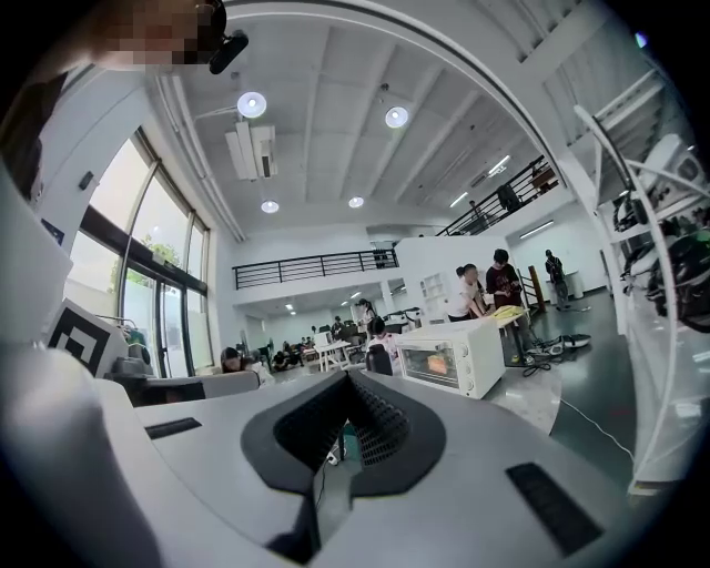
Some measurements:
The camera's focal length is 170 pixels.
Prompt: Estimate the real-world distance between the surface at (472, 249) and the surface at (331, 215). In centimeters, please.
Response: Around 471 cm.

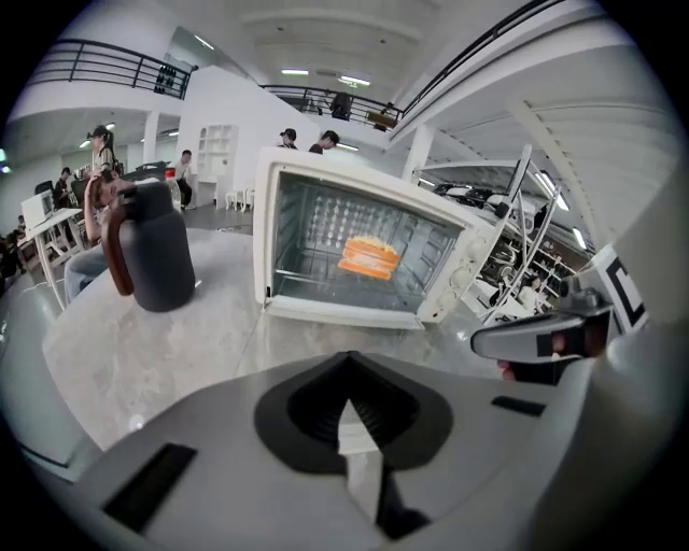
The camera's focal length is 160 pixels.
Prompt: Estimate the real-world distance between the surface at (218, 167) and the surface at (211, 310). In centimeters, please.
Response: Around 436 cm.

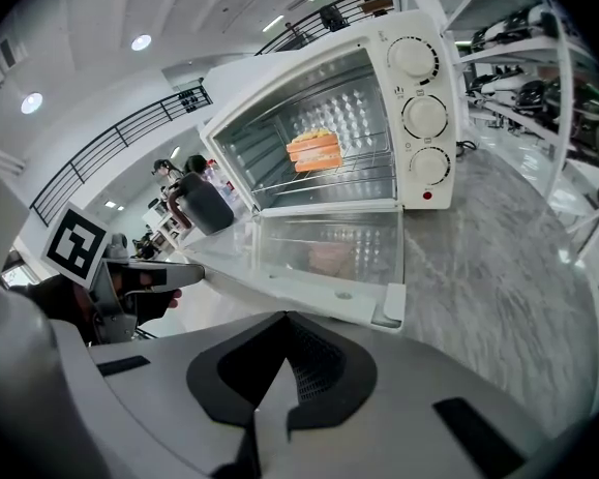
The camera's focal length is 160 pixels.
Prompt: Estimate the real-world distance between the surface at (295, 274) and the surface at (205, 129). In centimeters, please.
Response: Around 34 cm.

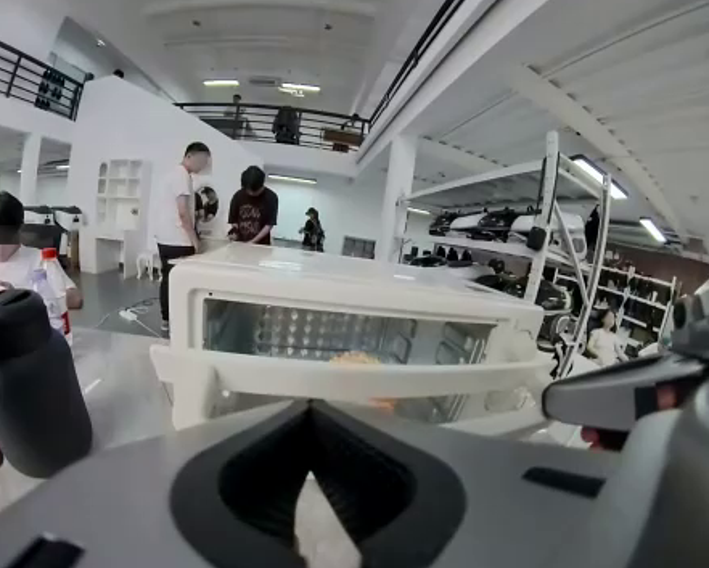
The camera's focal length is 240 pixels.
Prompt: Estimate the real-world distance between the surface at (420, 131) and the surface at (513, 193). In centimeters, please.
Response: Around 155 cm.

